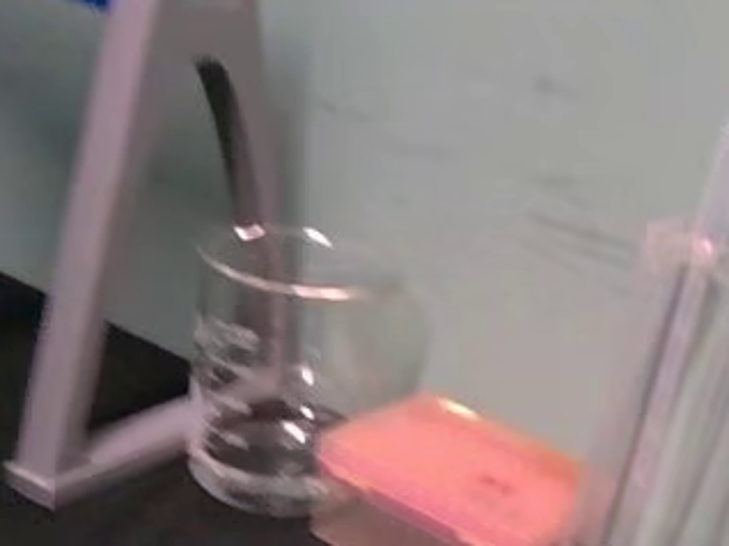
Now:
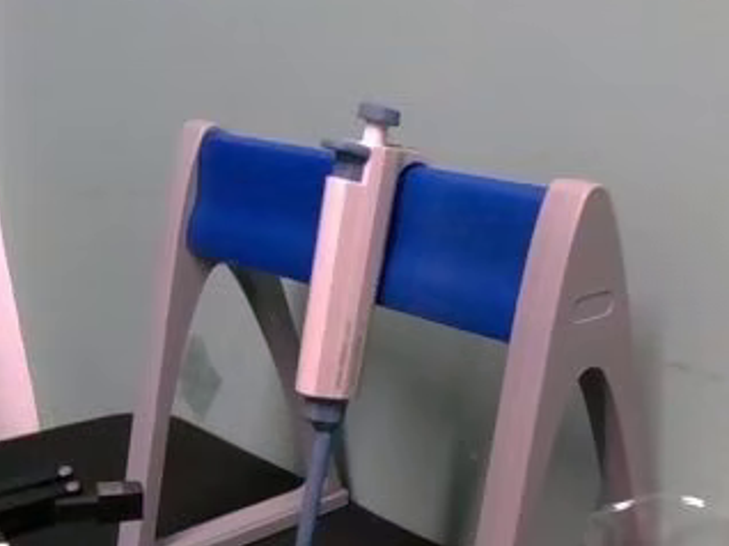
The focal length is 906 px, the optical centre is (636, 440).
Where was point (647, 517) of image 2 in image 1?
[280, 256]
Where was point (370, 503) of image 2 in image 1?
out of view
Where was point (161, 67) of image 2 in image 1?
out of view
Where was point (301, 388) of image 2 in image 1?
out of view
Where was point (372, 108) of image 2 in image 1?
out of view
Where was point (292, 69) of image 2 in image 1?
out of view
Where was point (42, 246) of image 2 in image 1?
out of view
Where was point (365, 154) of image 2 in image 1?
out of view
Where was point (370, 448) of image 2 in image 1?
out of view
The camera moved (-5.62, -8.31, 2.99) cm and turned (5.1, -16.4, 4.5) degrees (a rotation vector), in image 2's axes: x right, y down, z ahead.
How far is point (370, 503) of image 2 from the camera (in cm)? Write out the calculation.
Same point in image 1: out of view, so can't triangulate
Estimated depth ~ 66.8 cm
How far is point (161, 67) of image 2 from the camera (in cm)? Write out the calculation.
Same point in image 1: out of view, so can't triangulate
Estimated depth ~ 67.7 cm
